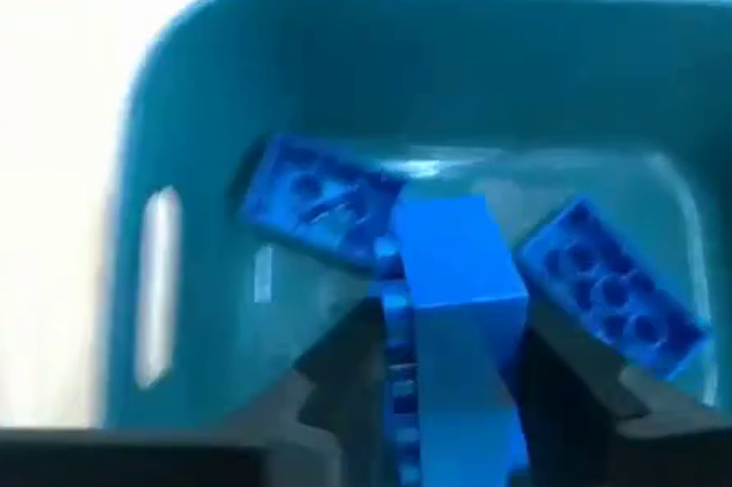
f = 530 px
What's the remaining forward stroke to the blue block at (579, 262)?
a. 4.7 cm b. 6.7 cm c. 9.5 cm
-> b. 6.7 cm
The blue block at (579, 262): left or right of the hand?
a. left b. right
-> b. right
